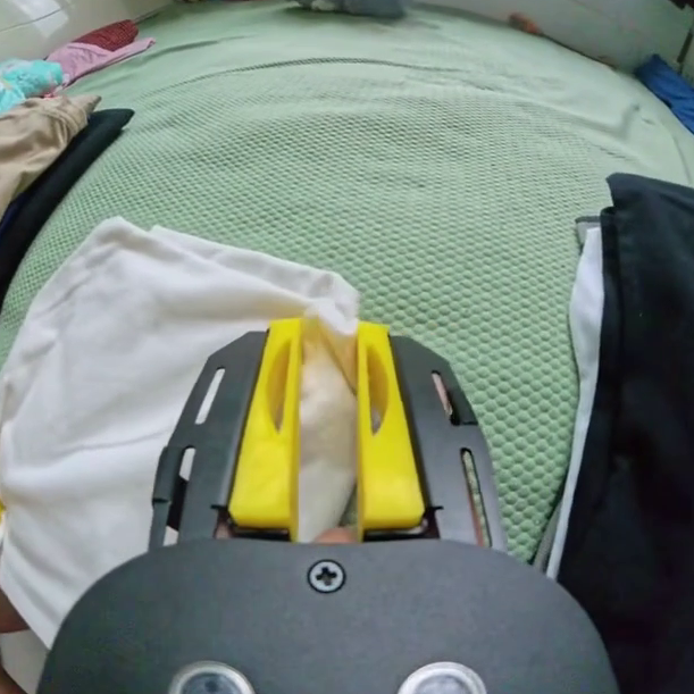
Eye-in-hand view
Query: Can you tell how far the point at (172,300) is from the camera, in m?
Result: 0.188
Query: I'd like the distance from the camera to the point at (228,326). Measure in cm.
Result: 18.7
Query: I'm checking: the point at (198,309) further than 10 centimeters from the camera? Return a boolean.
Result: true
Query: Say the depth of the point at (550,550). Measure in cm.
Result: 13.4
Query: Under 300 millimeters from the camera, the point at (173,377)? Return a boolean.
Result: true
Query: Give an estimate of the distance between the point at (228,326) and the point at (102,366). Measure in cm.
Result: 9.0
